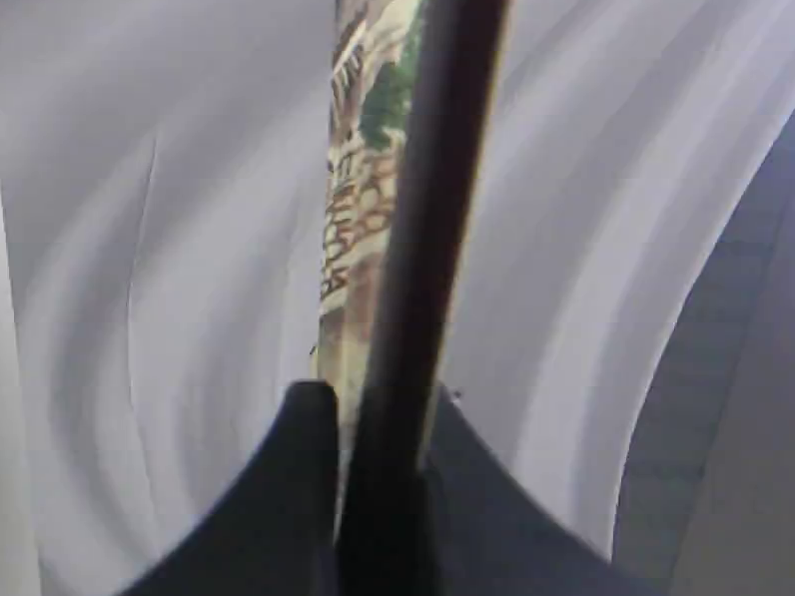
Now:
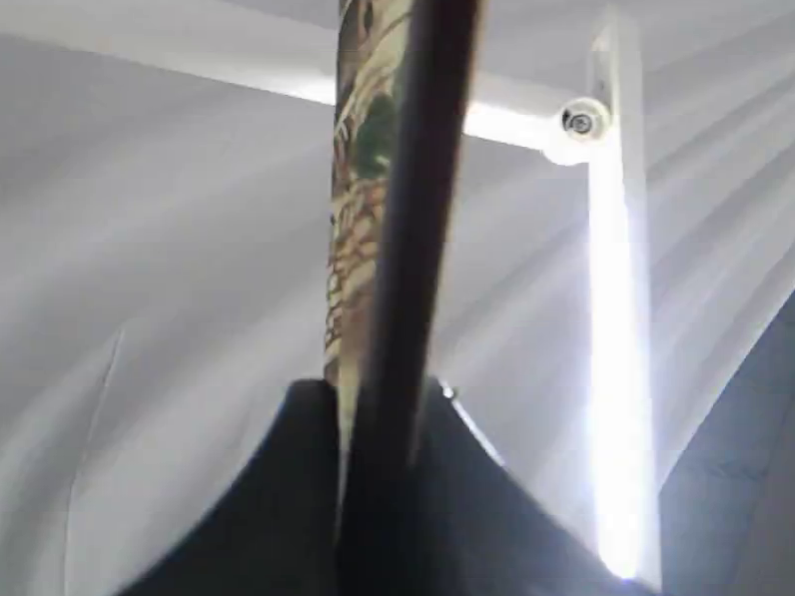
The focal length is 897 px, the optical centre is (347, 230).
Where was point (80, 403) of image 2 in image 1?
[124, 210]
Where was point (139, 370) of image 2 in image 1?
[181, 170]
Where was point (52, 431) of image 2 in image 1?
[99, 242]
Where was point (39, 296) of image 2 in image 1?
[66, 99]
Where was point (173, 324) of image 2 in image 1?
[210, 117]
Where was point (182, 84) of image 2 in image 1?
out of view
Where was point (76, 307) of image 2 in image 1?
[106, 108]
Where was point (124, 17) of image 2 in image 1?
out of view
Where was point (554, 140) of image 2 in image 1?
out of view
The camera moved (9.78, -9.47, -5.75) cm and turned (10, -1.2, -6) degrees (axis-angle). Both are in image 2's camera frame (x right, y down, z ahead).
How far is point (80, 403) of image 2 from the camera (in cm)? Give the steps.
Match in image 1: (124, 210)
Lens distortion: small
With the camera's turn undone = (124, 210) rotated by (-10, 1.2, 6) degrees = (137, 345)
Parallax in y = 345 - 403 = -58 px
Pixels from centre = 345 - 230 = 115 px
Depth = (focal length × move down - pixels from centre × move ahead) / parallax = (897 × (-9.47) - 115 × (-5.75)) / (-58) = (-8494.59 - (-661.25)) / (-58) = -7833.34 / (-58) = 135.1 cm
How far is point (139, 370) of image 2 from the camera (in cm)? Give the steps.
Match in image 1: (181, 170)
Lens distortion: small
With the camera's turn undone = (181, 170) rotated by (-10, 1.2, 6) degrees = (199, 311)
Parallax in x = 199 - 139 = 60 px
Pixels from centre = 199 - 347 = -148 px
Depth = (focal length × move right - pixels from centre × move ahead) / parallax = (897 × 9.78 - (-148) × (-5.75)) / 60 = (8772.66 - 851) / 60 = 7921.66 / 60 = 132.0 cm
